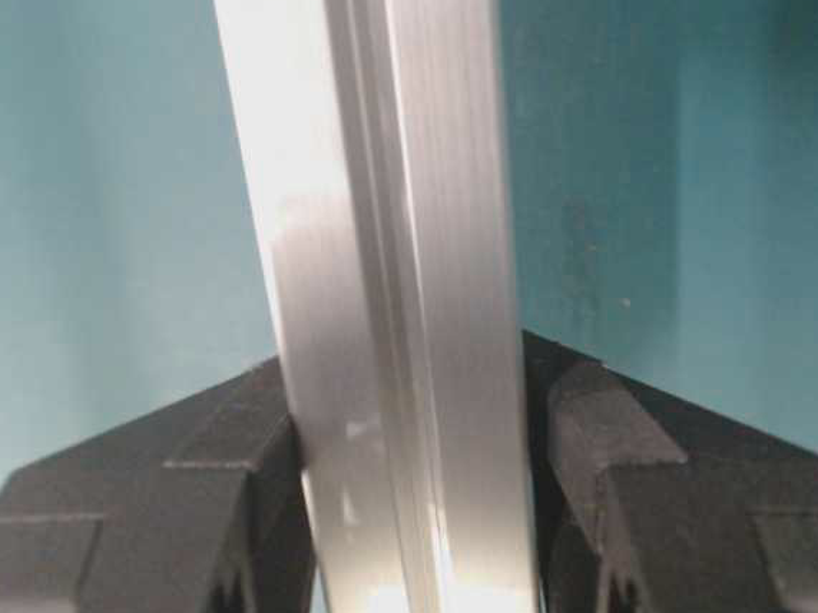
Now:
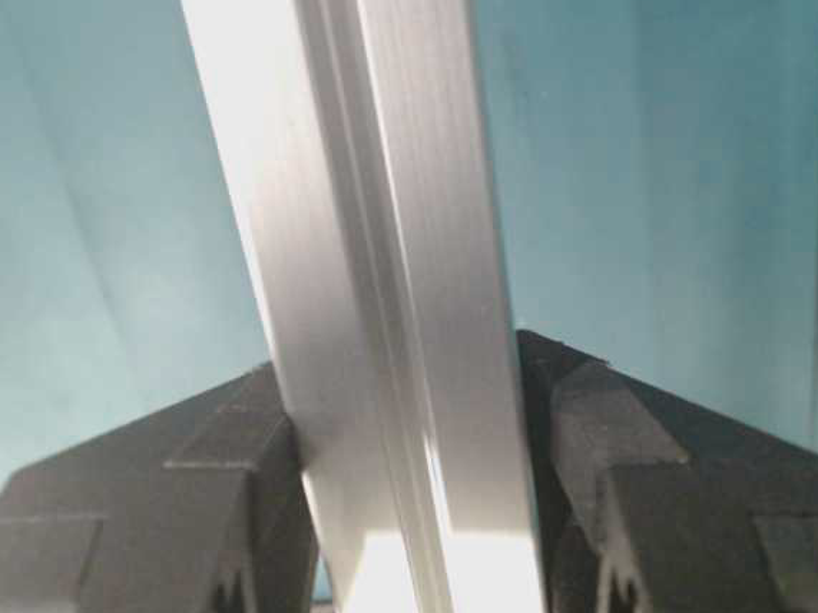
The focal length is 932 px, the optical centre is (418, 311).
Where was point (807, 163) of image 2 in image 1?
out of view
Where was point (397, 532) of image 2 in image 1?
moved
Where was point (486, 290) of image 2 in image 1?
moved
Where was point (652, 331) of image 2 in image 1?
out of view
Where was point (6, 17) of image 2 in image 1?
out of view
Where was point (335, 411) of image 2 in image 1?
moved
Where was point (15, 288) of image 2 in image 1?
out of view
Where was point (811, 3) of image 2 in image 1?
out of view
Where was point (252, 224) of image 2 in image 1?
moved
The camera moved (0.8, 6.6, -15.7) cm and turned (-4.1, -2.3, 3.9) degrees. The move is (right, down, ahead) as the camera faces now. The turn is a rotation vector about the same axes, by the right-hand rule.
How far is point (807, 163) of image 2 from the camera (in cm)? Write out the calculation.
Match in image 1: out of view, so can't triangulate
Depth ≈ 40.3 cm
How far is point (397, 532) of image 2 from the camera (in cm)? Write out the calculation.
Match in image 1: it moved, so can't triangulate
Depth ≈ 12.0 cm
